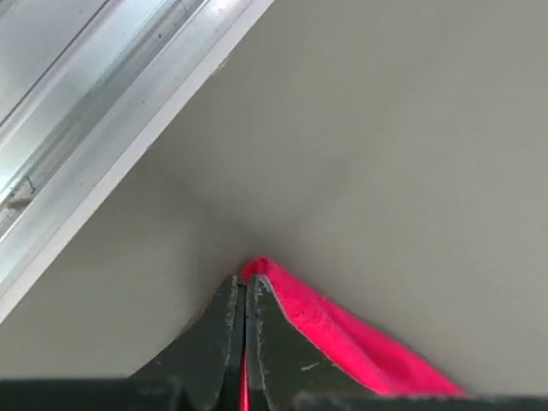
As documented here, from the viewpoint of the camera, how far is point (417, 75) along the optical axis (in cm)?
18.9

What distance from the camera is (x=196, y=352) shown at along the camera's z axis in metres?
0.09

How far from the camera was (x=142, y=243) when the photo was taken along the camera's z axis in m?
0.16

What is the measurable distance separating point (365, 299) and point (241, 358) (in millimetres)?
122

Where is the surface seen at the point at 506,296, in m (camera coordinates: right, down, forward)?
(0.101, 0.040, 0.237)

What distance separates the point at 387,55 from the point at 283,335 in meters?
0.12

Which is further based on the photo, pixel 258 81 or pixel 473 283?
pixel 473 283

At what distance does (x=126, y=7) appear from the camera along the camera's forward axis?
0.512 feet

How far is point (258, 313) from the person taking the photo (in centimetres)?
11.2

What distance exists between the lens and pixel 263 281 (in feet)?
0.45

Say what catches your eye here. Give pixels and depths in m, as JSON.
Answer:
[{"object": "aluminium rail", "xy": [4, 138], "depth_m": 0.156}]

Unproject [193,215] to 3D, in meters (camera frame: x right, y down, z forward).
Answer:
(-0.025, 0.003, 0.166)

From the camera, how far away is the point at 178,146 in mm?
160

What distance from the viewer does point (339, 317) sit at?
0.19 m

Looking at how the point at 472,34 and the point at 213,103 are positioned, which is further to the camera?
the point at 472,34

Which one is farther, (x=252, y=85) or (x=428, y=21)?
(x=428, y=21)

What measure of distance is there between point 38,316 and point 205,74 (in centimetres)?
8.8
